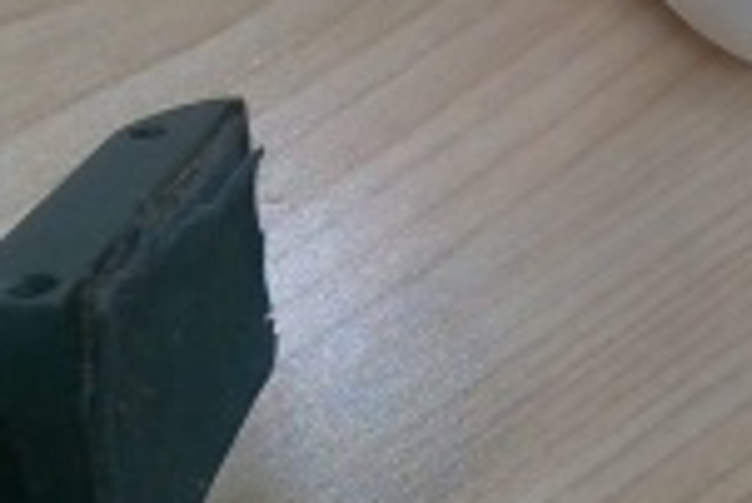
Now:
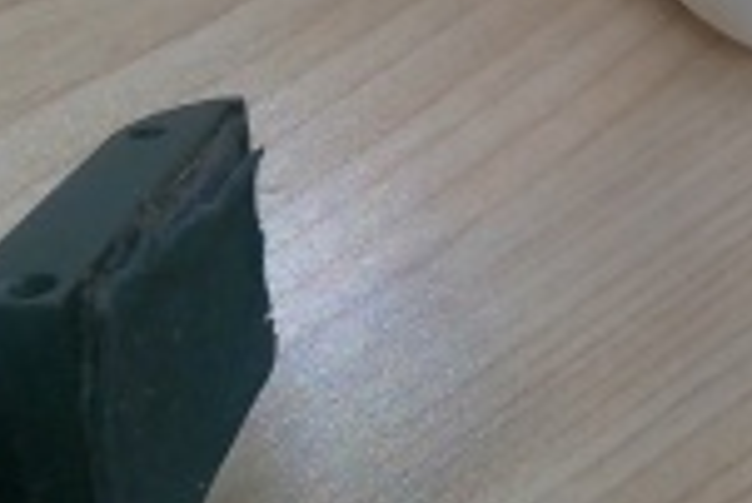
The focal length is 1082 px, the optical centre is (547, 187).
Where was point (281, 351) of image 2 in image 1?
[281, 358]
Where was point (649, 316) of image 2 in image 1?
[647, 325]
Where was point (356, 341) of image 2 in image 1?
[357, 348]
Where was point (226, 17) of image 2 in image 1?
[231, 29]
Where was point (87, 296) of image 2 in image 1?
on the gripper
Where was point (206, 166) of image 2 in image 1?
on the gripper
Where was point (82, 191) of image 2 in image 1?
on the gripper
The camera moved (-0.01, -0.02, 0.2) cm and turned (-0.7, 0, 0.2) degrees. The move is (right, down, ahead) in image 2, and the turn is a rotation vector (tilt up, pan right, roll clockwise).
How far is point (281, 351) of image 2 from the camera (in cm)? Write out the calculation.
Same point in image 1: (281, 358)
Lens distortion: small
With the camera's turn undone = (281, 358) rotated by (0.7, 0, -0.2) degrees = (282, 345)
Parallax in y = 345 - 351 = -6 px, too small to triangulate
Depth ≈ 12.9 cm
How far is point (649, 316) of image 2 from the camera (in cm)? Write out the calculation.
Same point in image 1: (647, 325)
Lens distortion: small
With the camera's turn undone = (647, 325) rotated by (0.7, 0, -0.2) degrees = (647, 311)
Parallax in y = 311 - 316 = -5 px, too small to triangulate
Depth ≈ 14.2 cm
